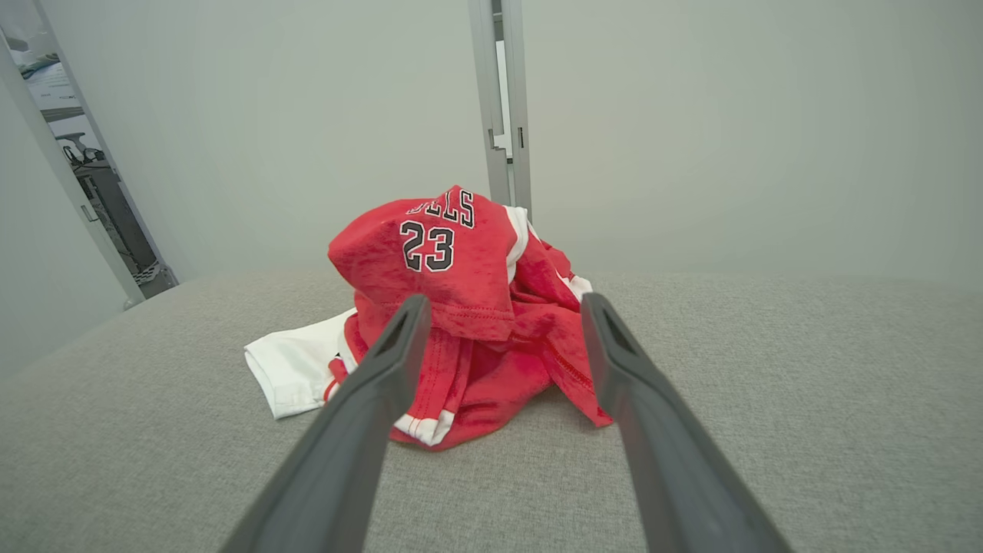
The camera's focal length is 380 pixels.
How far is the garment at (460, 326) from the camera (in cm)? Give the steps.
True span ~ 15.6 cm
Edge pixels: (441, 195), (477, 436)
Apparent span = sqrt((477 - 441)**2 + (436 - 195)**2) = 244 px
Distance from the camera = focal length * true span / apparent span = 380 * 15.6 / 244 = 24.3 cm
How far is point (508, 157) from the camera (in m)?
0.69
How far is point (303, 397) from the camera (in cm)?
28.2
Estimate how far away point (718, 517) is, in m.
0.05
